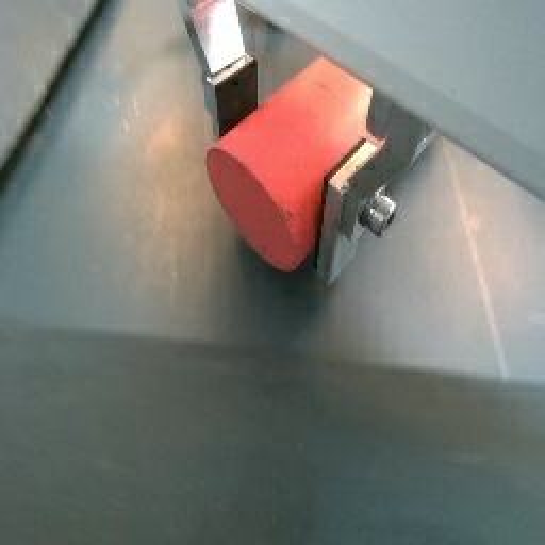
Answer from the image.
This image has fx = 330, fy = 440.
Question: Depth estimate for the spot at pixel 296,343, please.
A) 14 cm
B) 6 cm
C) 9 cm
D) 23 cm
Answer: A)

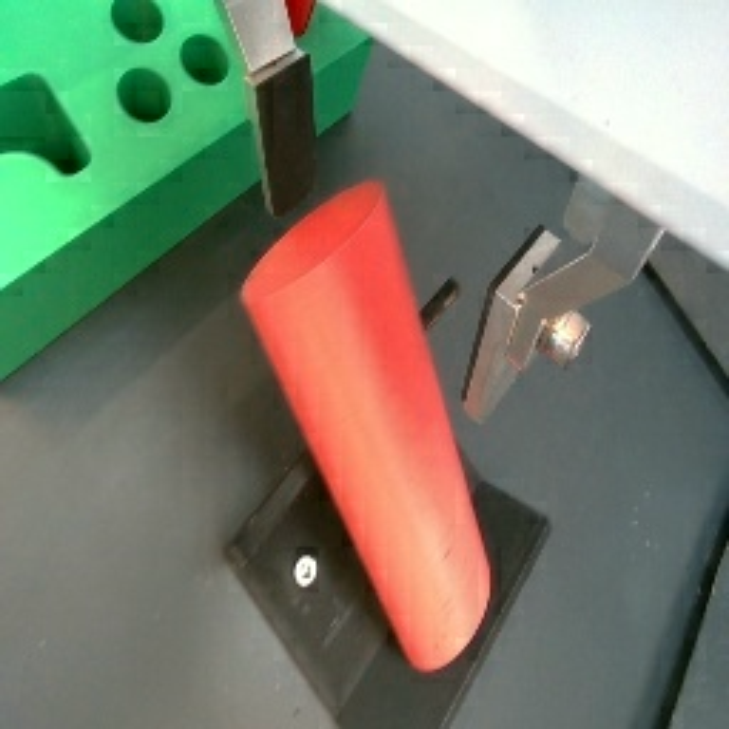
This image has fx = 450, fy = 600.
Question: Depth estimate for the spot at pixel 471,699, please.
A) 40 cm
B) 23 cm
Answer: B)

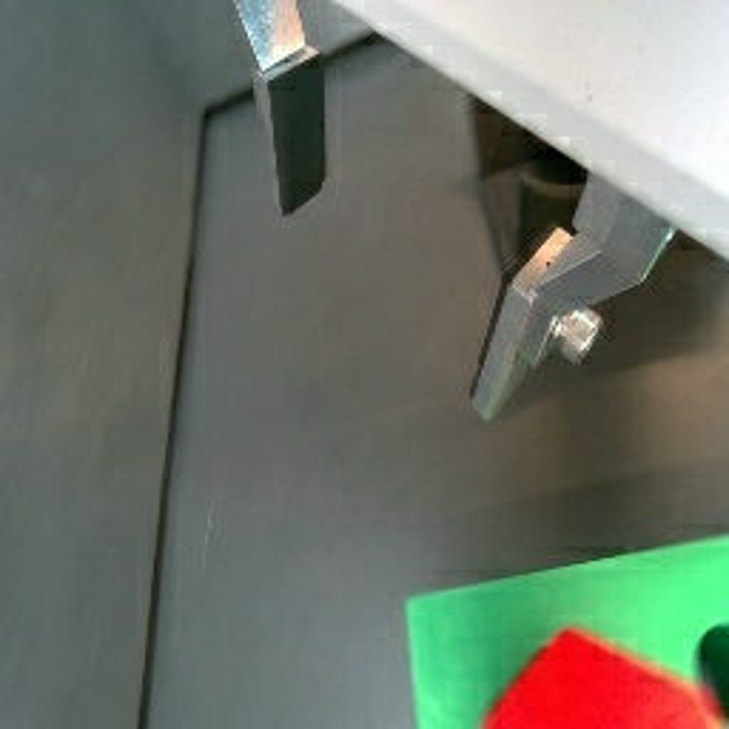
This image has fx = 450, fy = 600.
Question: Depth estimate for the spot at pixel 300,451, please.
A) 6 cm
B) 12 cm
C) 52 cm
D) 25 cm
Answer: D)

